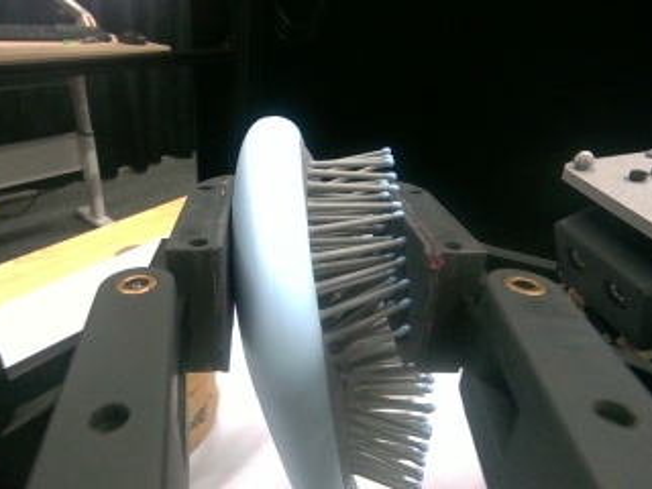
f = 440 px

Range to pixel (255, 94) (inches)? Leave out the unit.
58.4
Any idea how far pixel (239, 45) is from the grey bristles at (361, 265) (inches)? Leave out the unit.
58.2
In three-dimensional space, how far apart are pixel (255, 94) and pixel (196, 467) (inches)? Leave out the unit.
54.6
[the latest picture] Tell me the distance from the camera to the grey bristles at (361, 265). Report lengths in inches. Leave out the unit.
3.9
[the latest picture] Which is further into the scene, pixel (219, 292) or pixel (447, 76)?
pixel (447, 76)
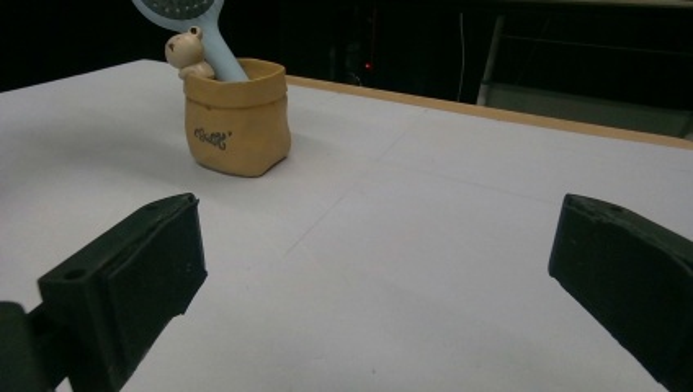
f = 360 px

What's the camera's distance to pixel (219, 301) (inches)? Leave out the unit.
7.1
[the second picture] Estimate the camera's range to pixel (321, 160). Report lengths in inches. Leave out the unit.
12.1
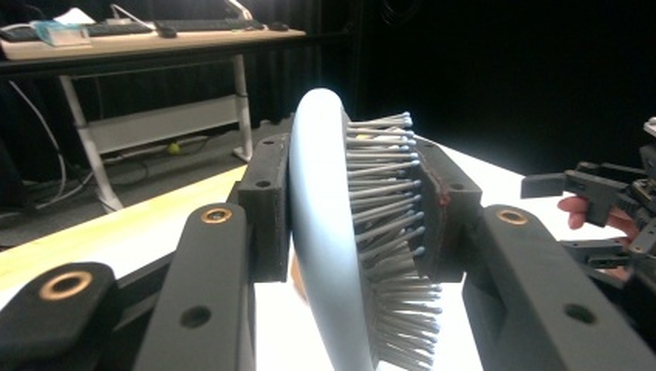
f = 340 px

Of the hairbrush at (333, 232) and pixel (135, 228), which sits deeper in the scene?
pixel (135, 228)
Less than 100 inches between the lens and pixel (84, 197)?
yes
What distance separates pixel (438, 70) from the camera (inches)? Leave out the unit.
53.5
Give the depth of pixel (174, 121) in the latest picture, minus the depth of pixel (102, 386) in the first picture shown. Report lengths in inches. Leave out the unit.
63.9
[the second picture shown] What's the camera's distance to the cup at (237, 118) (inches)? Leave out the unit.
10.1
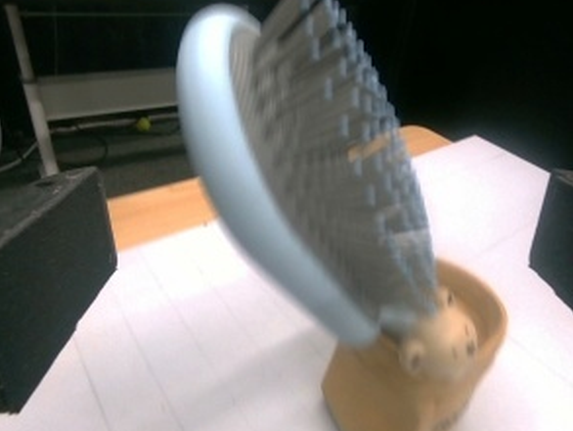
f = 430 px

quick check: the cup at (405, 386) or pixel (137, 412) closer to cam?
cup at (405, 386)
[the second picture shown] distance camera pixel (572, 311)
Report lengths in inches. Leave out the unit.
6.8
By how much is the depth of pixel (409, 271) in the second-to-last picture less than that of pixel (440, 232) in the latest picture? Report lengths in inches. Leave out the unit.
11.2
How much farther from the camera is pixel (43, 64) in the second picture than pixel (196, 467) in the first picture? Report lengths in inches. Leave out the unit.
29.5
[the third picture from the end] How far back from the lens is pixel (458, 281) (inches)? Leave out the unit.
7.5
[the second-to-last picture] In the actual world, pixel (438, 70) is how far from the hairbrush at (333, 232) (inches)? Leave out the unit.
56.4
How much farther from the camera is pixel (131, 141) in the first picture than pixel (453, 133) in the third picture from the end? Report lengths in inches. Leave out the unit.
72.6
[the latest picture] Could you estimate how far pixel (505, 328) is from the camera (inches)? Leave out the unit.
7.7
